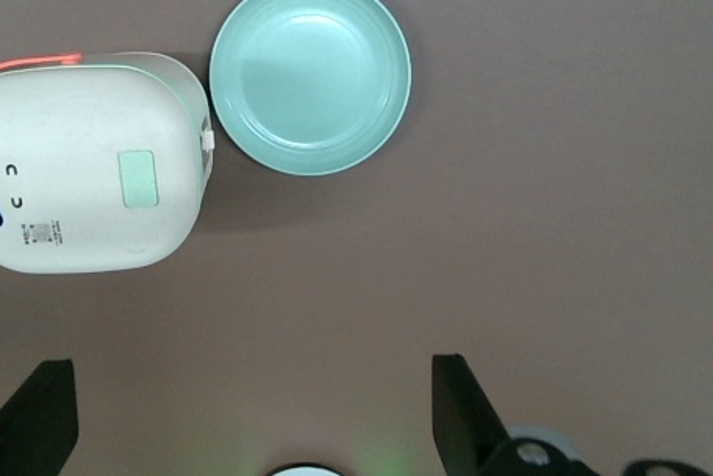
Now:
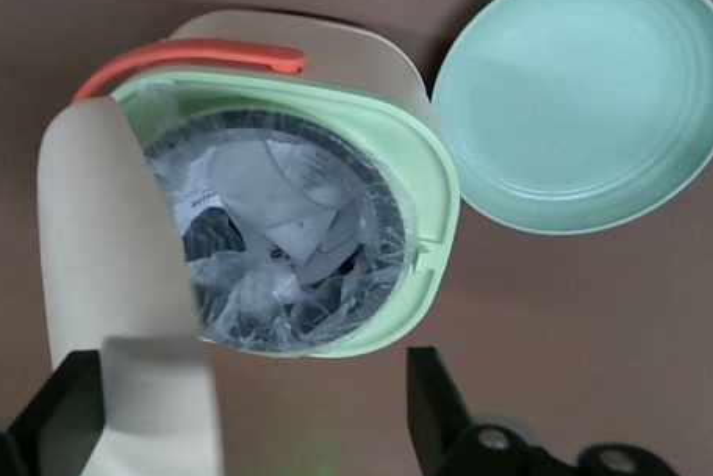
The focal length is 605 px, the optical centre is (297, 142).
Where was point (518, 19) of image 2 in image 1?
[253, 28]
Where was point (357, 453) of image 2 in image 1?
[254, 420]
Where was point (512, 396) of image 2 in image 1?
[358, 331]
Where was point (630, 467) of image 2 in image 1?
on the gripper
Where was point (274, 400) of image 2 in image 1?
[172, 381]
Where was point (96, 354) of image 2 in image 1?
on the gripper
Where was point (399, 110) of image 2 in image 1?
[131, 65]
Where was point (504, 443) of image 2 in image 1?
on the gripper
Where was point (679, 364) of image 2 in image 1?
[471, 270]
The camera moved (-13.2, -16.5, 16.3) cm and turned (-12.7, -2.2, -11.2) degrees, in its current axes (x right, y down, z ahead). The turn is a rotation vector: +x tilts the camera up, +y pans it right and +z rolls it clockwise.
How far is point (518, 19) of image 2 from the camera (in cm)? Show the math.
Match in image 1: (253, 28)
Lens distortion: small
Without the rotation = (253, 28) rotated by (12.7, 2.2, 11.2) degrees = (312, -123)
Disparity in x = 312 - 518 = -206 px
Pixels from centre = 312 - 297 = 15 px
Depth = (focal length · move right - pixels from centre · move ahead) / disparity = (605 · (-13.2) - 15 · 16.3) / (-206) = (-7986 - 244.5) / (-206) = -8230.5 / (-206) = 40.0 cm
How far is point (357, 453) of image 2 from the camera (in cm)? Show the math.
Match in image 1: (254, 420)
Lens distortion: small
Without the rotation = (254, 420) rotated by (12.7, 2.2, 11.2) degrees = (243, 260)
Disparity in y = 260 - 453 = -193 px
Pixels from centre = 260 - 142 = 118 px
Depth = (focal length · move down - pixels from centre · move ahead) / disparity = (605 · (-16.5) - 118 · 16.3) / (-193) = (-9982.5 - 1923.4) / (-193) = -11905.9 / (-193) = 61.7 cm
